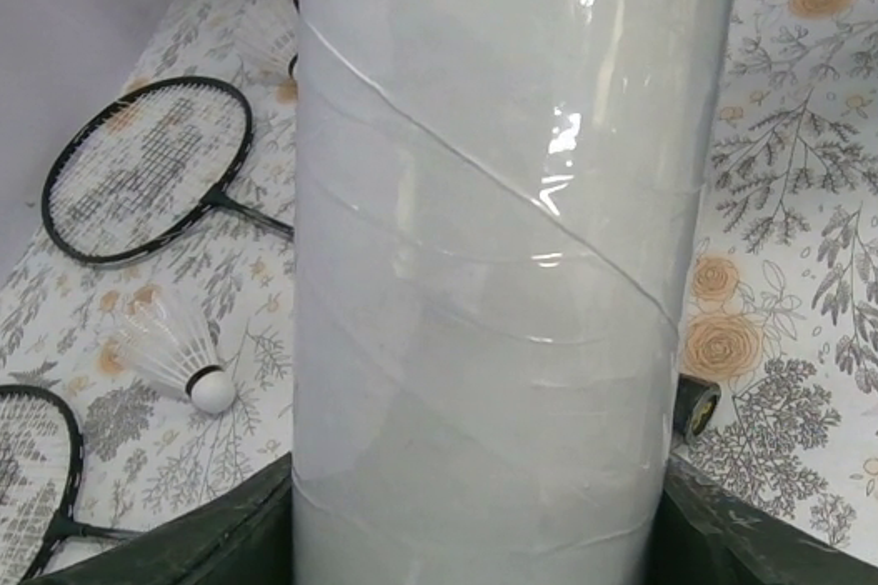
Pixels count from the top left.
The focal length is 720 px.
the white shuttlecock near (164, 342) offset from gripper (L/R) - 229 millimeters left
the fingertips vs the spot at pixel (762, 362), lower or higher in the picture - lower
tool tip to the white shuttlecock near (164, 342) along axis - 254 millimeters
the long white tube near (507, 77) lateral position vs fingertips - 4 millimeters right
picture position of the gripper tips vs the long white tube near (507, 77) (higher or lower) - lower
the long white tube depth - 79 millimeters
